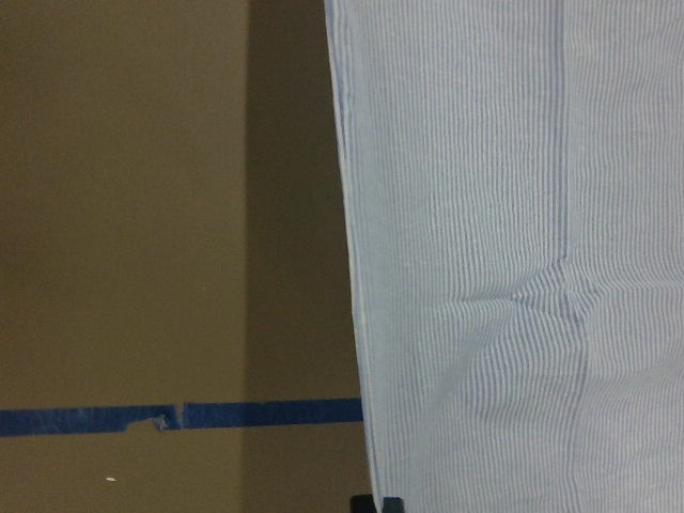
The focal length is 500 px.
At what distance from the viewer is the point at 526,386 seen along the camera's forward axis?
0.223 meters

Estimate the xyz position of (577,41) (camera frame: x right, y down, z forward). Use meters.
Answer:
(0.109, -0.101, 0.230)

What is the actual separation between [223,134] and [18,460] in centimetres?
15.0

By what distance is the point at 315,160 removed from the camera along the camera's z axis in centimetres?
21.0

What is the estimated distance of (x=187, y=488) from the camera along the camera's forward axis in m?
0.202

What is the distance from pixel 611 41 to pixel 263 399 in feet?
0.751

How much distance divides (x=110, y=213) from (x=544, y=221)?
0.614 ft

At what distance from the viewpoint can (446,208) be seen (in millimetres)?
220

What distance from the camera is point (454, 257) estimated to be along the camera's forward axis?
221mm

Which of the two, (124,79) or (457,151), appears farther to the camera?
(457,151)

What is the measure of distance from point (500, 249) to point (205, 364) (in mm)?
138

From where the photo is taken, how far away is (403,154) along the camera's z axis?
21.6cm

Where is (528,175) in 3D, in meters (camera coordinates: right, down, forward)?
(0.085, -0.038, 0.227)

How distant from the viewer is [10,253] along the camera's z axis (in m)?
0.190

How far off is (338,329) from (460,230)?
6.9cm

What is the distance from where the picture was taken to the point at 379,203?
215 mm

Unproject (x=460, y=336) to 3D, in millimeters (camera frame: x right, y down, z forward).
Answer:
(52, 34, 221)

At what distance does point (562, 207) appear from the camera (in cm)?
23.0

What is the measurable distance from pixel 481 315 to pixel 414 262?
39 millimetres

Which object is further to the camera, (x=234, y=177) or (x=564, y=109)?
(x=564, y=109)

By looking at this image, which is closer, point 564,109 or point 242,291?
point 242,291
